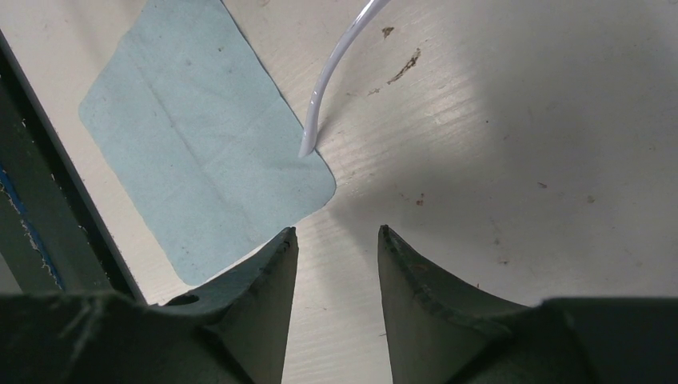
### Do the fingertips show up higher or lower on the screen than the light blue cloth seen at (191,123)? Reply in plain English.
In the picture, the fingertips appear lower than the light blue cloth seen at (191,123).

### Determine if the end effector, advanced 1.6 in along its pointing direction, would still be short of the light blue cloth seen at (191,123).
yes

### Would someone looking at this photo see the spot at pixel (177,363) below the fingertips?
Yes.

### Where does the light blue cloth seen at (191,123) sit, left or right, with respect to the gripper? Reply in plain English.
With the gripper as reference, the light blue cloth seen at (191,123) sits to the left.

